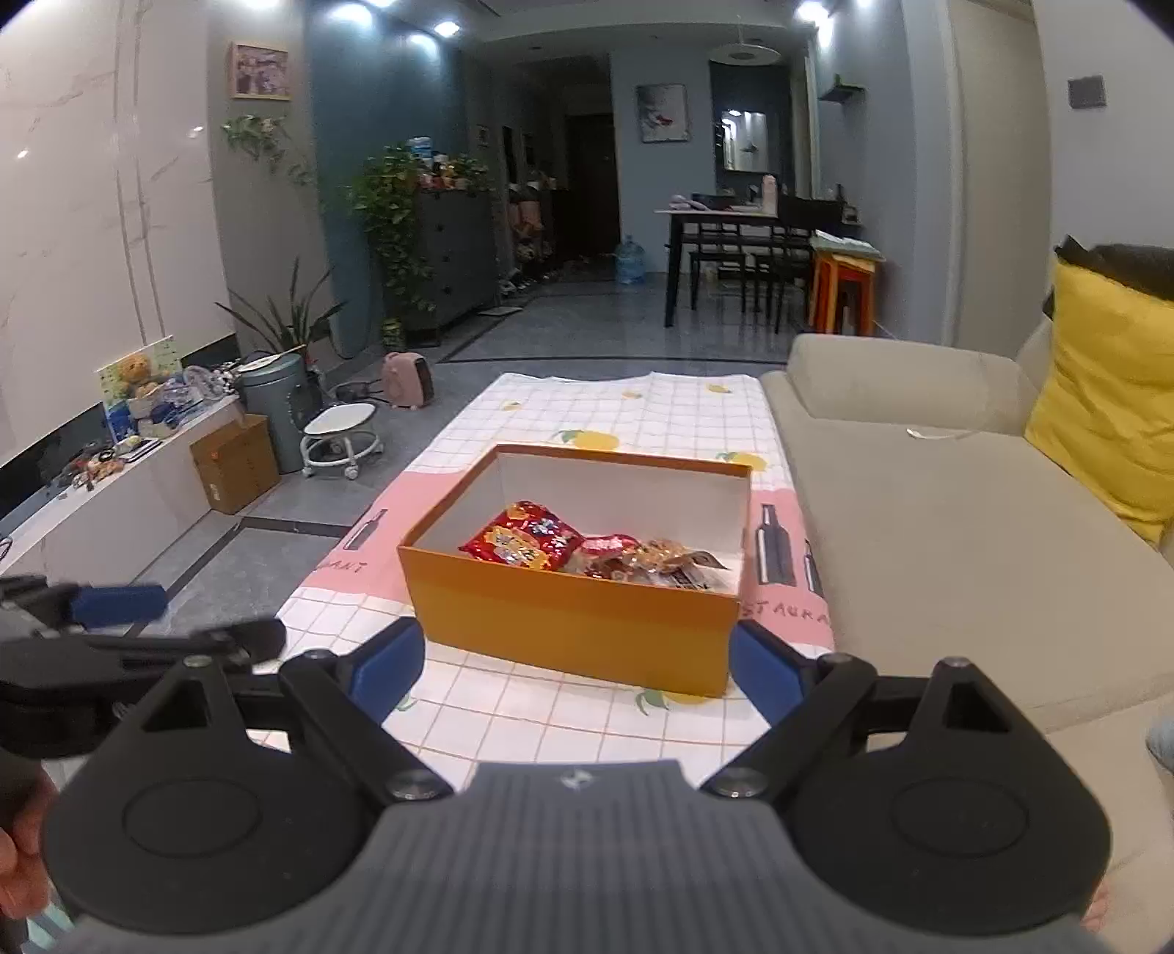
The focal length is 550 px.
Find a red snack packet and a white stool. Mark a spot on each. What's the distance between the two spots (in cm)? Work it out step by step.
Red snack packet: at (527, 534), depth ≈ 54.8 cm
White stool: at (340, 422), depth ≈ 172.0 cm
Offset across the image ≈ 80.7 cm
Depth offset = 172.0 - 54.8 = 117.2 cm
Total distance = √(offset across the image² + depth offset²) = √(80.7² + 117.2²) = 142.3 cm
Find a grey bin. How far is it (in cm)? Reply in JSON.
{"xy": [279, 392], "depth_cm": 167.3}
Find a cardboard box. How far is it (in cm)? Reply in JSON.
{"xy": [654, 637], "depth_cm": 42.2}
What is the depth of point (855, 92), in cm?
234.8
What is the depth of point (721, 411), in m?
0.982
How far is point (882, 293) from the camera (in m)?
2.484
